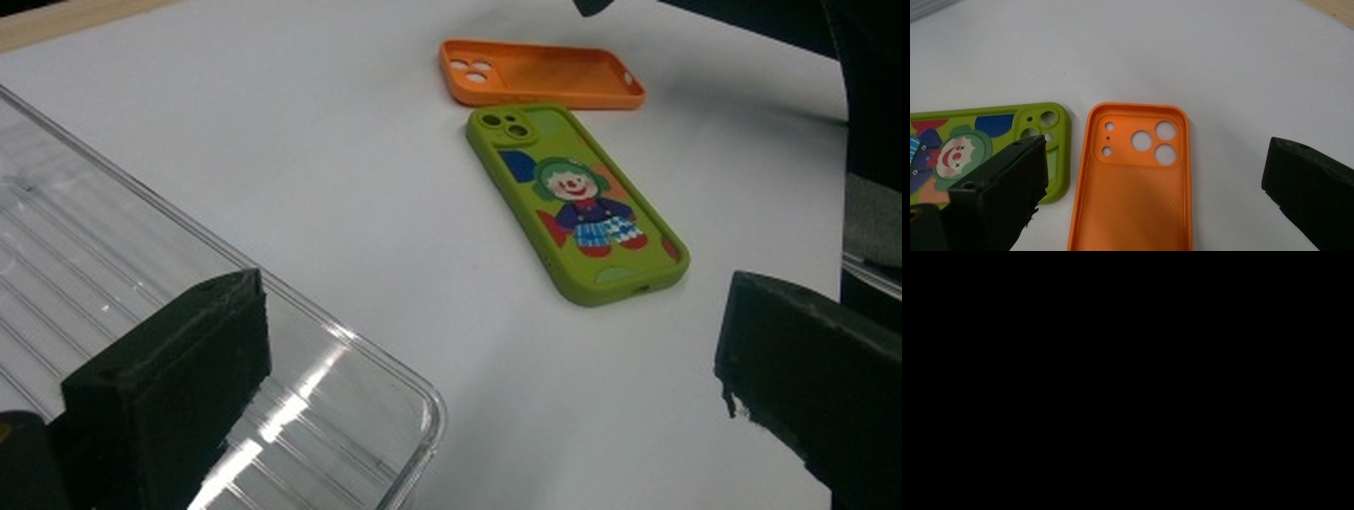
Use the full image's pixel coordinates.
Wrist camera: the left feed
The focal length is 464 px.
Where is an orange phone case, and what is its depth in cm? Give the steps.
Position in the image: (543, 72)
Edge pixels: (441, 71), (641, 85)
Size in the image = sqrt((641 - 441)^2 + (85 - 71)^2) = 200 px
Actual size: about 15.8 cm
Distance = focal length * actual size / size in the image = 464 * 15.8 / 200 = 36.7 cm
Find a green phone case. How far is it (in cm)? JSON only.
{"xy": [580, 200], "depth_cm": 25.8}
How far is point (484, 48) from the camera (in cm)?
36.5
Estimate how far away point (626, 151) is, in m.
0.32
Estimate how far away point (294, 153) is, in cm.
26.6
